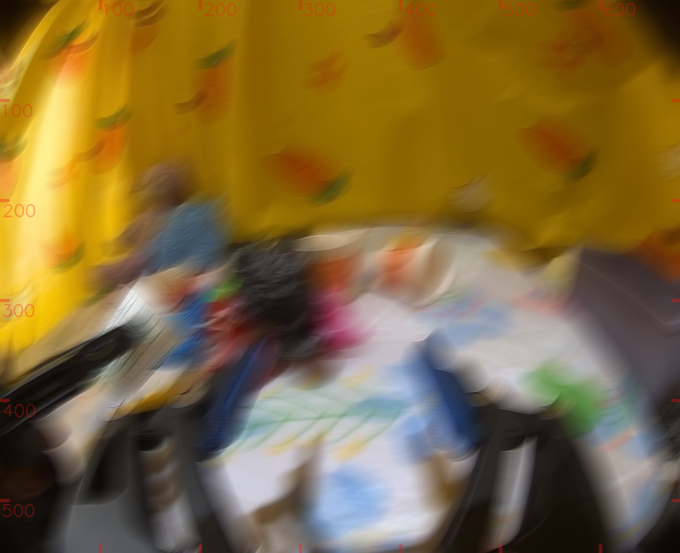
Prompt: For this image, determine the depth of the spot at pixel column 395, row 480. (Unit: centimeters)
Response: 12.8

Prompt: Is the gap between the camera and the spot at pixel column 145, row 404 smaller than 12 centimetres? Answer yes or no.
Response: No

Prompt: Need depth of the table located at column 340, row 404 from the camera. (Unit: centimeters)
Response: 19.2

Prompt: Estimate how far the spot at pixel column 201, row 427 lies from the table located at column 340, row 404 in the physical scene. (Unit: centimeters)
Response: 14.9

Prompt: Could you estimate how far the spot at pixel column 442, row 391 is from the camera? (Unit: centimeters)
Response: 8.4

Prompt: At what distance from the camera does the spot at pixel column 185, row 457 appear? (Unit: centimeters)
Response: 4.7

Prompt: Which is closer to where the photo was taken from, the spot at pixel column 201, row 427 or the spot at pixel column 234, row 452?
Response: spot at pixel column 201, row 427

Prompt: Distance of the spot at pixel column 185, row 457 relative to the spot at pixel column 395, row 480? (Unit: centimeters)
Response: 13.8

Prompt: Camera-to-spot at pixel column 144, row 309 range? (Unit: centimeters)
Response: 15.0

